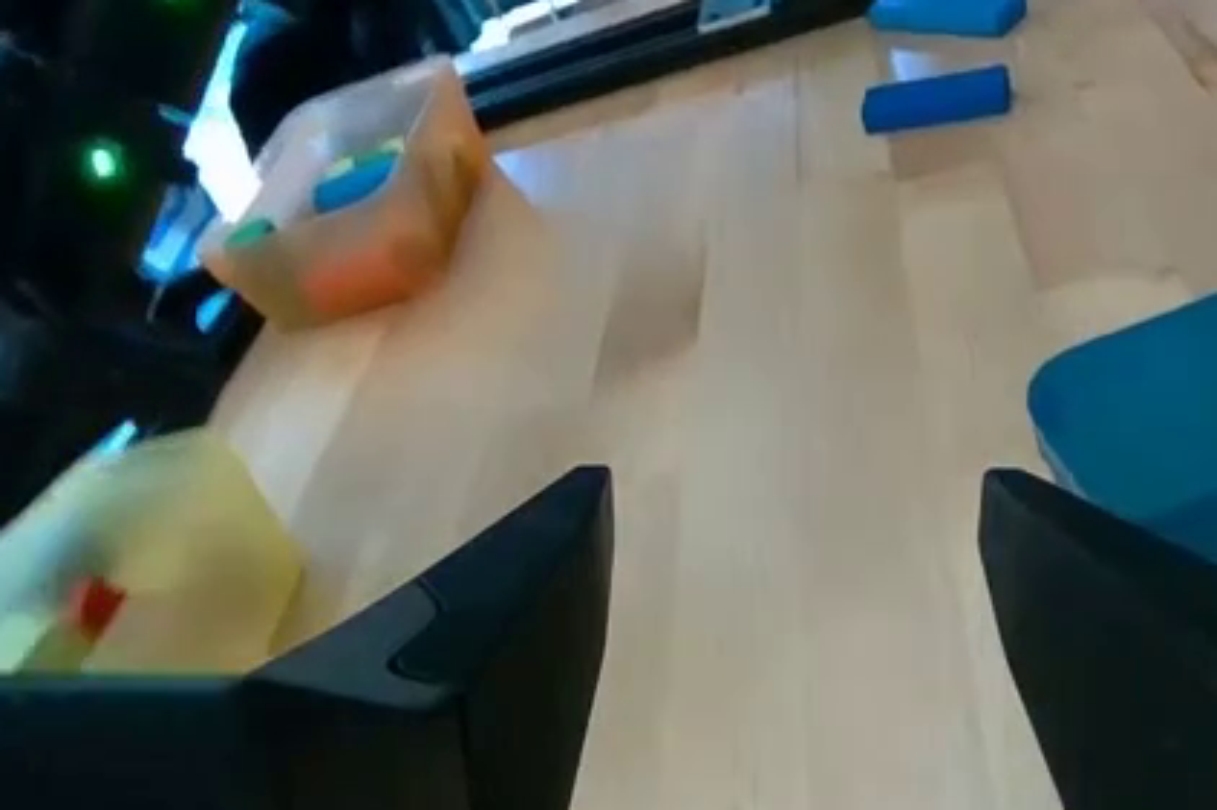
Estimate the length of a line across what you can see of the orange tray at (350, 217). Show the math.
True span ≈ 19.5 cm
Edge pixels: (208, 264), (489, 144)
Span in the image = √((489 − 208)² + (264 − 144)²) = 306 px
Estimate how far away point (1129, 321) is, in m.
0.334
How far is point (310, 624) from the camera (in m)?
0.363
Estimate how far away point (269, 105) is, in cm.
237.9
